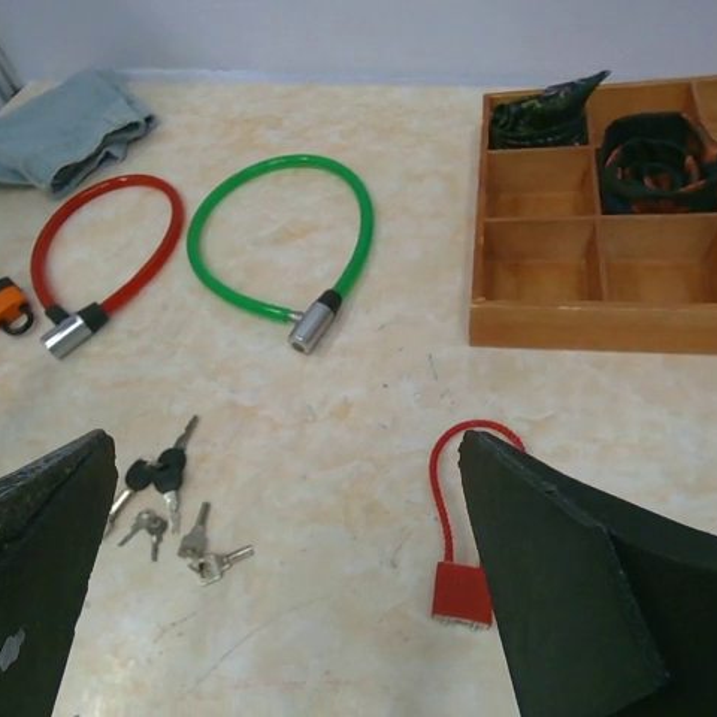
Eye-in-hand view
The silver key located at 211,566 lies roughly 0.28 m from the fingertips.
